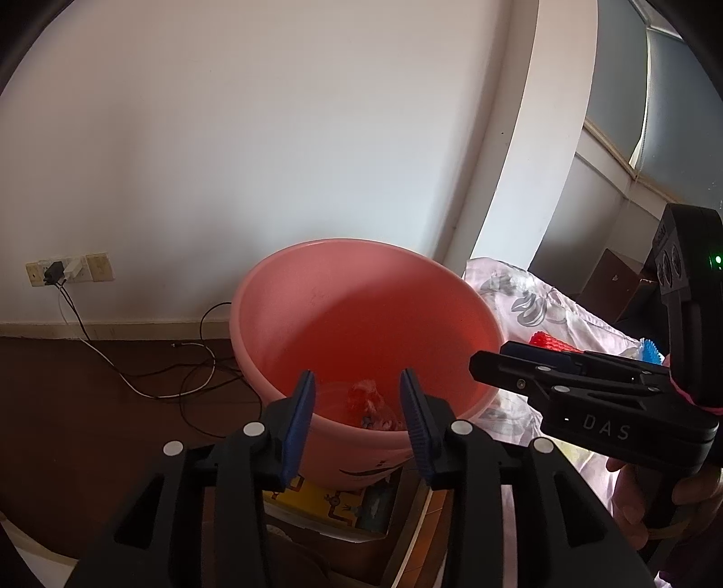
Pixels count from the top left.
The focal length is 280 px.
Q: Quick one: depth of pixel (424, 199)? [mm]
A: 689
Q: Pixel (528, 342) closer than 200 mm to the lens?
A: No.
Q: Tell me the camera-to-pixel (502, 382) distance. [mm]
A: 135
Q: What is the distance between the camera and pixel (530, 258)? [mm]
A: 769
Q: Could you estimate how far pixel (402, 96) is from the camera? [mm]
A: 494
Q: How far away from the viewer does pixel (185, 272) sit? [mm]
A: 640
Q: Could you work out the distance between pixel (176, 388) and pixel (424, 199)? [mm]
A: 858
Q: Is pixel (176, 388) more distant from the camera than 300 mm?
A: Yes.
